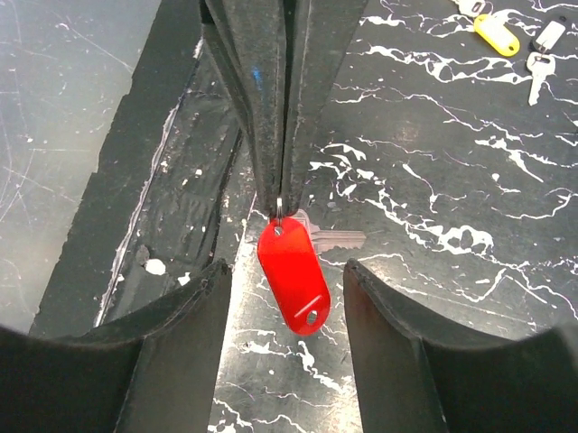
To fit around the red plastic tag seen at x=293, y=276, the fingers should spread 21 mm.
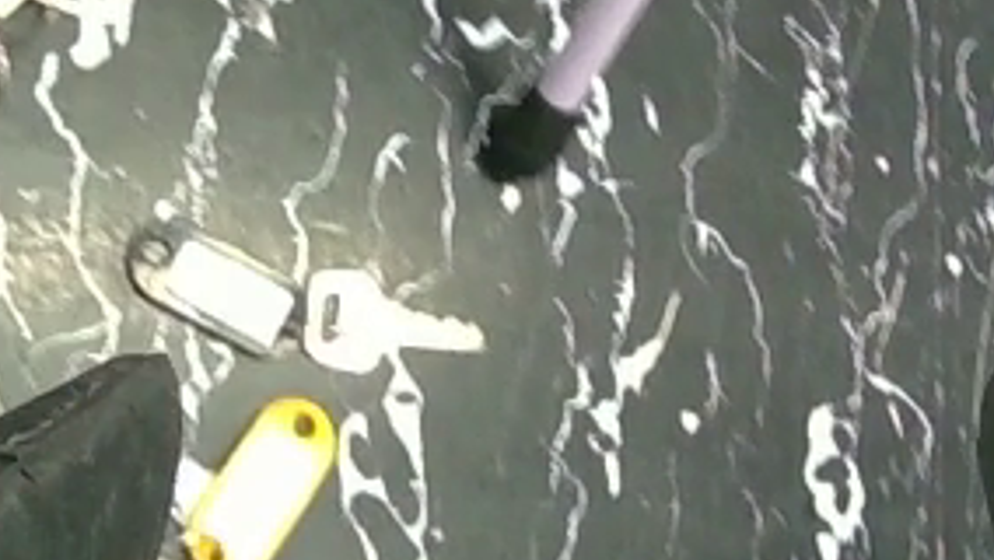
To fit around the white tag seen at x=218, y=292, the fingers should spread 21 mm.
